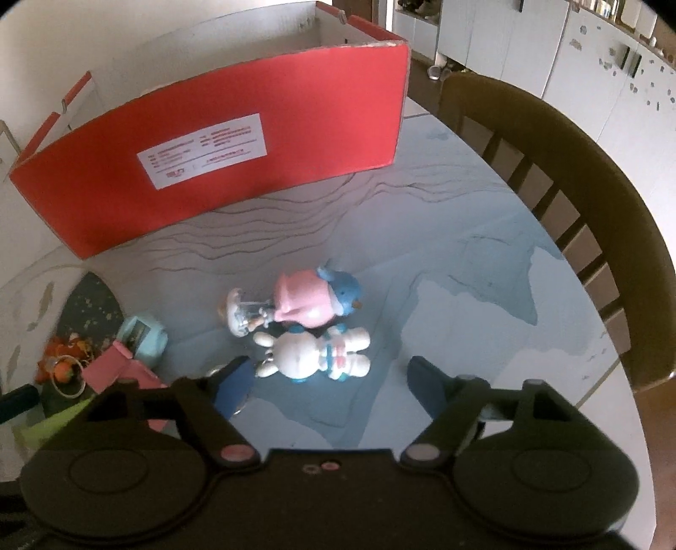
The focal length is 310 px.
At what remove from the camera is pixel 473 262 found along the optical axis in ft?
0.638

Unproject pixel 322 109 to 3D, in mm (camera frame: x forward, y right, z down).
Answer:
(174, -6, -111)

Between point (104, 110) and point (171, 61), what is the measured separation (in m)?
0.100

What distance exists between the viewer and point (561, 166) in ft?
0.903

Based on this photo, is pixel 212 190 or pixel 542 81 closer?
pixel 212 190

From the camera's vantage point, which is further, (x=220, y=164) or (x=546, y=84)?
(x=546, y=84)

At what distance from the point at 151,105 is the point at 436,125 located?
260 mm

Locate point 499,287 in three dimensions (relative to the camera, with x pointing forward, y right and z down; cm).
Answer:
(18.4, 10.8, 0.0)

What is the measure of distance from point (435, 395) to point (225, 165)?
182mm

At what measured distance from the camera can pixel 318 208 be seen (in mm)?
219

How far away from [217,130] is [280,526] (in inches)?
7.53

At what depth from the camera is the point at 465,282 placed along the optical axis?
0.187m

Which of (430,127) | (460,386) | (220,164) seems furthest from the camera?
(430,127)

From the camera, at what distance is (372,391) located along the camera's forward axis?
157 millimetres

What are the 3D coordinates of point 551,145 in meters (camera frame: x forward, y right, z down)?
(0.276, 0.259, -0.167)

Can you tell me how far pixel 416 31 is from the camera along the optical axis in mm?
1835

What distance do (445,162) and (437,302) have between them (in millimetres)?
138

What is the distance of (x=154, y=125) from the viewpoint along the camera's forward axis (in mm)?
141

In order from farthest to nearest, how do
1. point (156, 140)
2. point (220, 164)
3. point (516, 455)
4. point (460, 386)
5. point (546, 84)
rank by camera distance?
point (546, 84) > point (220, 164) > point (156, 140) > point (460, 386) > point (516, 455)

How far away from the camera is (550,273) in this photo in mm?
188

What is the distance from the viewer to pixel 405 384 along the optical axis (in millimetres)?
158

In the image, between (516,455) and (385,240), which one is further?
(385,240)

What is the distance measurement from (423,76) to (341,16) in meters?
2.251
